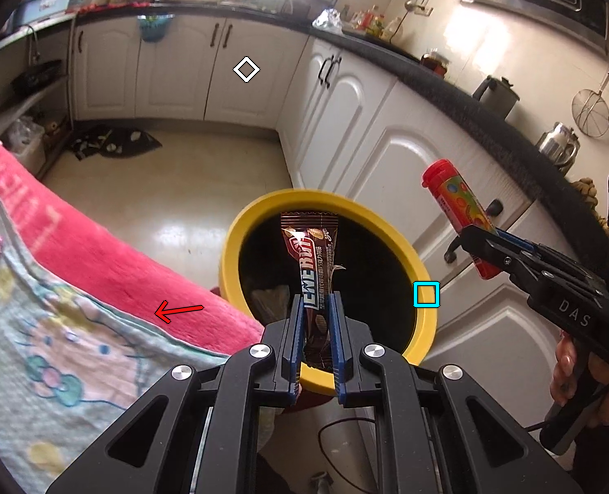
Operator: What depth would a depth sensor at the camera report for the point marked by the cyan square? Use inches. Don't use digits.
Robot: twelve inches
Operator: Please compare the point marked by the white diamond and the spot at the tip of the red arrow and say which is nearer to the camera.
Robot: the spot at the tip of the red arrow
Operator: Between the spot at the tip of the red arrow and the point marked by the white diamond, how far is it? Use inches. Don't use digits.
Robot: fifty-one inches
